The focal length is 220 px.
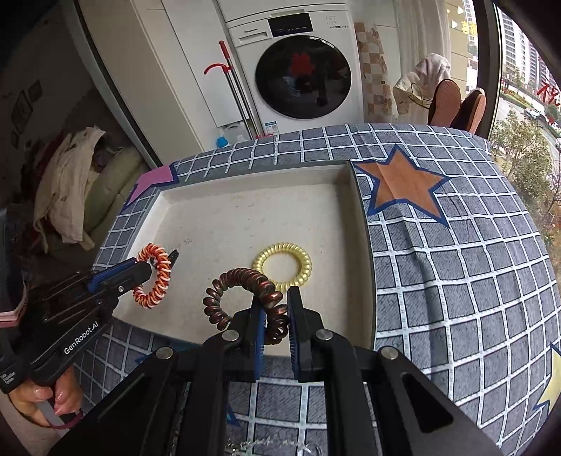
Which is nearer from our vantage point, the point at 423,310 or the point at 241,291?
the point at 423,310

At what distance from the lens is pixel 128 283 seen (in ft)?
0.477

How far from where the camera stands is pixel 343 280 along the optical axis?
7.47 inches

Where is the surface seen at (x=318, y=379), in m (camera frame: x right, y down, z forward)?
(0.015, 0.048, 0.062)

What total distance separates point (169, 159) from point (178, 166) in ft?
2.399

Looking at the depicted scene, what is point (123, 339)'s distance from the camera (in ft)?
0.674

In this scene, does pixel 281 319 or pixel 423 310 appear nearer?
pixel 281 319

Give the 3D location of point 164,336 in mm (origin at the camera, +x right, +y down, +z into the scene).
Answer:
(-113, 100, 186)

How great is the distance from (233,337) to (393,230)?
0.200 meters

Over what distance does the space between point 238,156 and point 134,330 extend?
32.1cm

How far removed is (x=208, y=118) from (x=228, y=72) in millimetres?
394

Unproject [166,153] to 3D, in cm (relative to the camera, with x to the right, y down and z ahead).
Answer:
(-56.1, -44.5, 95.6)

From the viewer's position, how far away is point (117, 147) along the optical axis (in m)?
0.898

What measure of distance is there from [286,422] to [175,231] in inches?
10.72

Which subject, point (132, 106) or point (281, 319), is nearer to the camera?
point (281, 319)

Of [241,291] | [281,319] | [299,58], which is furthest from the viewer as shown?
[299,58]

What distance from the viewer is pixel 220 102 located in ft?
3.353

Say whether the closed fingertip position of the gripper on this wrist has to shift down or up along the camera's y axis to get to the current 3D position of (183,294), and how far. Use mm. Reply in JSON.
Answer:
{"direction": "down", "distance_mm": 25}

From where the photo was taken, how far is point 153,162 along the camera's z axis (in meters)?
0.994

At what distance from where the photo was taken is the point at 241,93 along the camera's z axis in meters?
0.813

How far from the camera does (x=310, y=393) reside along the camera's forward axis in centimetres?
14.0

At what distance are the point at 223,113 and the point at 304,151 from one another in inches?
40.46

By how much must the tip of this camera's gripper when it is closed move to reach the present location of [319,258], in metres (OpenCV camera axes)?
(0.043, -0.018, 0.080)

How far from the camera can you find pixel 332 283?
0.191 m

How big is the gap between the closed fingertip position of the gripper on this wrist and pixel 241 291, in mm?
86

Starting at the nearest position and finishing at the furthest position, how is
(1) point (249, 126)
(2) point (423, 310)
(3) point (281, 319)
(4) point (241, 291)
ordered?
1. (3) point (281, 319)
2. (2) point (423, 310)
3. (4) point (241, 291)
4. (1) point (249, 126)

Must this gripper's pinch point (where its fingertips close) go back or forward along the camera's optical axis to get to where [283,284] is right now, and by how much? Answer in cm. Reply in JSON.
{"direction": "forward", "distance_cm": 6.7}
